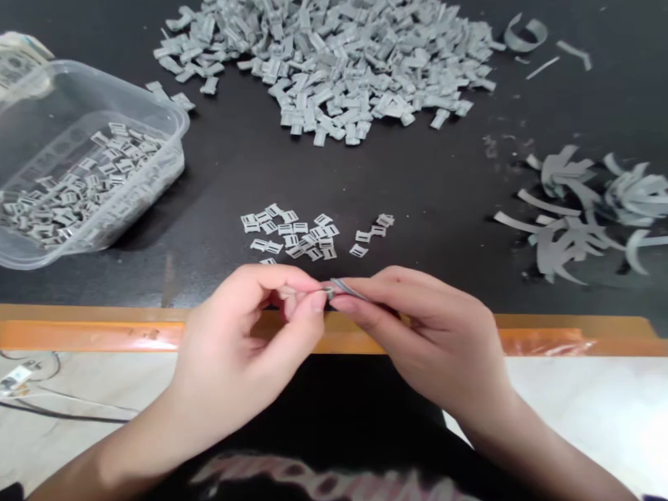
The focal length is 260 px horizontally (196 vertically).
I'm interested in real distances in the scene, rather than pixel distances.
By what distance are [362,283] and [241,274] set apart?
0.07 m

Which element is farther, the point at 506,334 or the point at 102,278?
the point at 506,334

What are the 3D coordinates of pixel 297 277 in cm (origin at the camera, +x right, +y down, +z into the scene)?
(-1.9, 1.8, 13.0)

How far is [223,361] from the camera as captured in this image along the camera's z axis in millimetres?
107

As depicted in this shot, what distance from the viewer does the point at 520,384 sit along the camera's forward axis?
114.6cm

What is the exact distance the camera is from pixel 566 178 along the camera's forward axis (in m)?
0.29

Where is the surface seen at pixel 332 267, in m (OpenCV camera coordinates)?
(-0.002, 0.019, 0.226)

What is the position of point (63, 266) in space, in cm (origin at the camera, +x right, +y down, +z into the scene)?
(-22.0, 1.8, 18.4)

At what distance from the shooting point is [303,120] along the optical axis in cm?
24.4

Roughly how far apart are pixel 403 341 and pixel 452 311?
1.21 inches

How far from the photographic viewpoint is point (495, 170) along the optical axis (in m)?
0.28

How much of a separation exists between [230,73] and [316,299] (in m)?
0.30

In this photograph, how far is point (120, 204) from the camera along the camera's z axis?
0.589 feet

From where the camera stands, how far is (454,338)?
0.428 feet

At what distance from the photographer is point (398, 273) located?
15.8cm

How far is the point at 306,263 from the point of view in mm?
223

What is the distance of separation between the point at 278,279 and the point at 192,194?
0.527 ft

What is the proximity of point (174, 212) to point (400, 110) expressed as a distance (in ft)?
0.81

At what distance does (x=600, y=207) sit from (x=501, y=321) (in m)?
0.18
